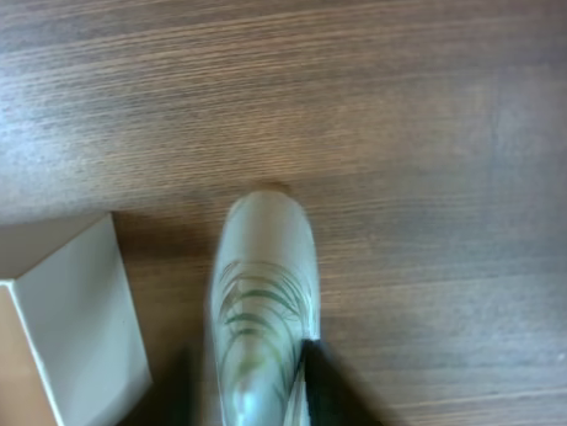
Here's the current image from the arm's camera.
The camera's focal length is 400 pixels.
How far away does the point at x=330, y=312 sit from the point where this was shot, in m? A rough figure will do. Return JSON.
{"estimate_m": 0.27}

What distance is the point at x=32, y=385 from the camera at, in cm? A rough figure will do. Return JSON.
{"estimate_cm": 28}

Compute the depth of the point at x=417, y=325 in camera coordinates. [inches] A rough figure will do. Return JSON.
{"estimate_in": 11}

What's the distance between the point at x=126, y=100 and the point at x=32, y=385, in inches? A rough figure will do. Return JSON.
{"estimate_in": 9}

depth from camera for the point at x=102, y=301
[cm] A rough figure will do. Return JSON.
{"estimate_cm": 22}

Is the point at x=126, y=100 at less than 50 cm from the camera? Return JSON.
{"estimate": true}

